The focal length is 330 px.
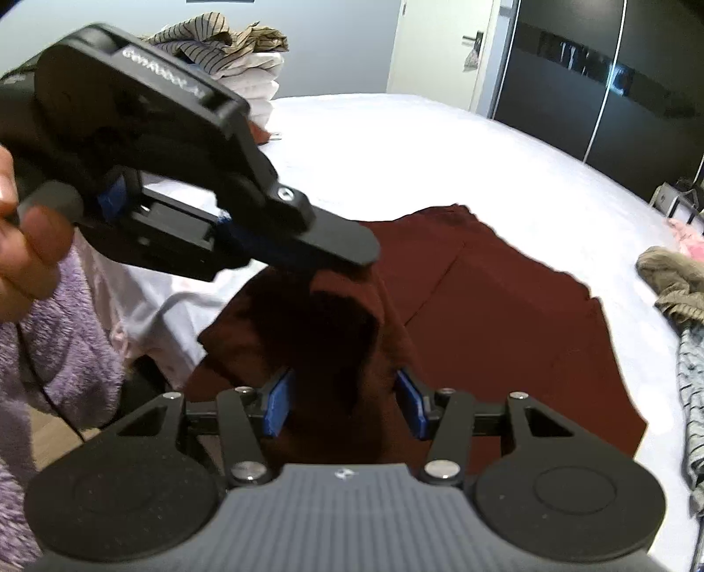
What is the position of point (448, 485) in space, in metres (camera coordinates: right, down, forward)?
(0.019, 0.035, 0.052)

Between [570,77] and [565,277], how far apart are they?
7.641 feet

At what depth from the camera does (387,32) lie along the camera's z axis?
2037 millimetres

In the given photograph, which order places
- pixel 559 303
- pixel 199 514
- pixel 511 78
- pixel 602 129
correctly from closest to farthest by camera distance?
pixel 199 514 → pixel 559 303 → pixel 602 129 → pixel 511 78

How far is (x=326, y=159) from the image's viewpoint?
56.5 centimetres

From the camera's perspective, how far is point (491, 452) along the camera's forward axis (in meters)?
0.196

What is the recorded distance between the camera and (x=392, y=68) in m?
2.330

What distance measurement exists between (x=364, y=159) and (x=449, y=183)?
16.5 centimetres

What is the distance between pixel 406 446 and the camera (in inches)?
8.01

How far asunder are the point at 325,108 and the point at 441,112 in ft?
1.942

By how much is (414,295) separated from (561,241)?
36.6 centimetres

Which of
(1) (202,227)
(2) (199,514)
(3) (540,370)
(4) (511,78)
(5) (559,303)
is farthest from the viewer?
(4) (511,78)

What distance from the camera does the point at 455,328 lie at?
11.44 inches

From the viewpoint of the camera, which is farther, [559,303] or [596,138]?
[596,138]

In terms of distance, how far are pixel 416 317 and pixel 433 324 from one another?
16mm

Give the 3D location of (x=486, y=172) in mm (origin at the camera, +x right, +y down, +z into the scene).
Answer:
(321, -291, 678)

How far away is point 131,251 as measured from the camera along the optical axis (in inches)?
5.04

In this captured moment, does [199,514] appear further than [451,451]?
No

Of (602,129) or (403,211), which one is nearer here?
(403,211)

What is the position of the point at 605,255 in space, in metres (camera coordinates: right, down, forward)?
(0.498, -0.082, 0.492)

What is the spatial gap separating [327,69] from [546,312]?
7.586 ft

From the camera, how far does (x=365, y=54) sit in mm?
2055

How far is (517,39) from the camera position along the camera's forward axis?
5.362ft
